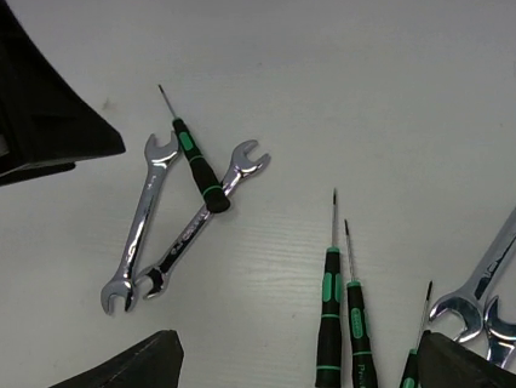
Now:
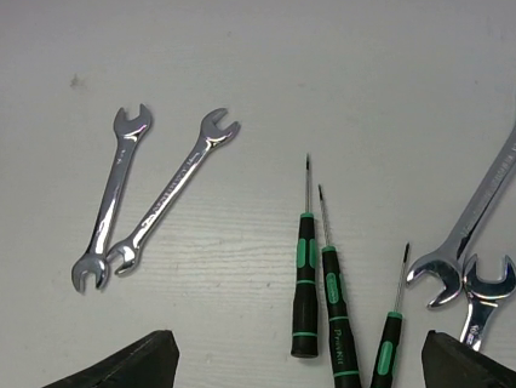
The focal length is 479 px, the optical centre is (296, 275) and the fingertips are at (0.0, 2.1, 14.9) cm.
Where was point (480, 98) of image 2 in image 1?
[505, 141]
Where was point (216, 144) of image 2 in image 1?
[246, 175]
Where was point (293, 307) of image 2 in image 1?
[317, 340]
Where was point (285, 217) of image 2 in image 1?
[311, 249]
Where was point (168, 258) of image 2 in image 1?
[196, 285]
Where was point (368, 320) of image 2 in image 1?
[391, 355]
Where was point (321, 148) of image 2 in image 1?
[348, 183]
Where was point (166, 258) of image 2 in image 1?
[194, 285]
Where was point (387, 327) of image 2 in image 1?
[408, 364]
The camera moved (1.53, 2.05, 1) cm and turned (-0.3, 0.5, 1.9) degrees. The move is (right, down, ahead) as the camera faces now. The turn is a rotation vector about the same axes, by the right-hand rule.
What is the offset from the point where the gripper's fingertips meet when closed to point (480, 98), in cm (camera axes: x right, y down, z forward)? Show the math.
Match in image 1: (505, 141)
Lens distortion: small
With the camera's turn undone = (505, 141) rotated by (0.3, -0.5, -1.9) degrees = (496, 132)
Shift in y = 132 - 98 = 34 px
Pixels from centre = 132 - 275 = -143 px
Depth = (focal length * move down - pixels from centre * move ahead) / shift = (479 * 2.05 - (-143) * 1) / 34 = (981.95 - (-143)) / 34 = 1124.95 / 34 = 33.1 cm
Right of the camera ~ 12.9 cm
Down from the camera ~ -12.4 cm
Offset = (right, down, depth) - fingertips = (12.9, -12.4, 33.1) - (0.0, 2.1, 14.9) = (12.9, -14.5, 18.2) cm
Between the fingers? no
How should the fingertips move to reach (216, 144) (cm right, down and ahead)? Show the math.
Match in image 1: (246, 175)
Lens distortion: small
With the camera's turn undone = (246, 175) rotated by (0.3, -0.5, -1.9) degrees = (238, 174)
Shift in y = 174 - 144 = 30 px
Pixels from centre = 174 - 275 = -101 px
Depth = (focal length * move down - pixels from centre * move ahead) / shift = (479 * 2.05 - (-101) * 1) / 30 = (981.95 - (-101)) / 30 = 1082.95 / 30 = 36.1 cm
Right of the camera = (x - centre x) * depth / focal length = (216 - 296) * 36.1 / 479 = -6.0 cm
Down from the camera = (y - centre y) * depth / focal length = (144 - 275) * 36.1 / 479 = -9.9 cm
Offset = (right, down, depth) - fingertips = (-6.0, -9.9, 36.1) - (0.0, 2.1, 14.9) = (-6.0, -12.0, 21.2) cm
Between the fingers? no
